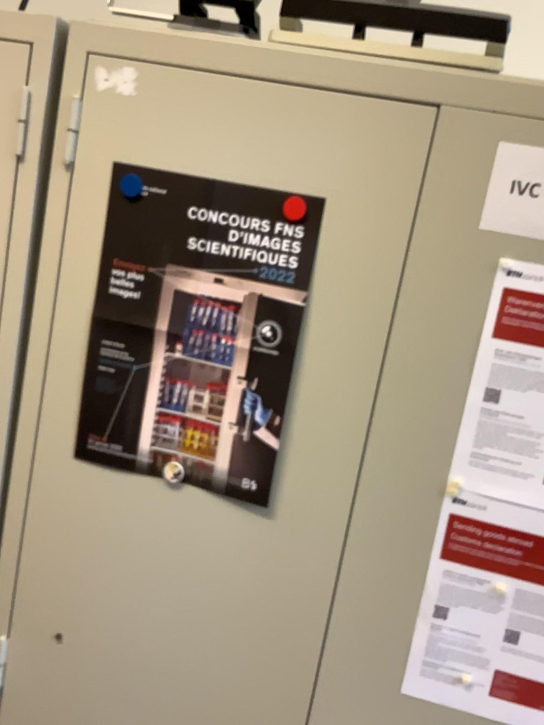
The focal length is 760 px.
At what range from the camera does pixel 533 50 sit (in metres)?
1.37

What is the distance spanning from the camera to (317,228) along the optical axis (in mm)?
980

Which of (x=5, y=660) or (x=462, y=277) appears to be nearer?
(x=462, y=277)

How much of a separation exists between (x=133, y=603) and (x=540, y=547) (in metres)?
0.58

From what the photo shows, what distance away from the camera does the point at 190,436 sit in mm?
1055

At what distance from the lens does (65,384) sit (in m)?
1.10

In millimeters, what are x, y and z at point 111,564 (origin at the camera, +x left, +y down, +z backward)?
(233, 294, -1118)

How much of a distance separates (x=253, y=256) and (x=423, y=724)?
26.4 inches

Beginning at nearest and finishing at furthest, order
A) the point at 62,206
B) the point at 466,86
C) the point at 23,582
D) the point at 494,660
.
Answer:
the point at 466,86
the point at 494,660
the point at 62,206
the point at 23,582

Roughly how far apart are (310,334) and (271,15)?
57 centimetres

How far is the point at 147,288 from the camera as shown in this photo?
3.42ft

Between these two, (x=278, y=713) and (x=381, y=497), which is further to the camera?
(x=278, y=713)

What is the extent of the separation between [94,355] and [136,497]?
0.69 ft

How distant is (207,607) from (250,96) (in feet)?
2.30

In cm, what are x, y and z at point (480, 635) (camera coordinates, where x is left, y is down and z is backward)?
(-27, 36, -100)

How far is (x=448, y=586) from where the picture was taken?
100 centimetres

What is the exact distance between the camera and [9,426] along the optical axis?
1.13 m

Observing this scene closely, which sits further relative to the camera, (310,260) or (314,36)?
(314,36)

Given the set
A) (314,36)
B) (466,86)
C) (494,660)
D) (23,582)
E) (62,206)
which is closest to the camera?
(466,86)

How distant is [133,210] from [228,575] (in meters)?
0.52

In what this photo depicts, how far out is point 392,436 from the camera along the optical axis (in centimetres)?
99

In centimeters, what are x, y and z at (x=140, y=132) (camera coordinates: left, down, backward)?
(18, -31, -102)

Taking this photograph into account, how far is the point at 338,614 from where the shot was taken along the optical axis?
1.04 meters
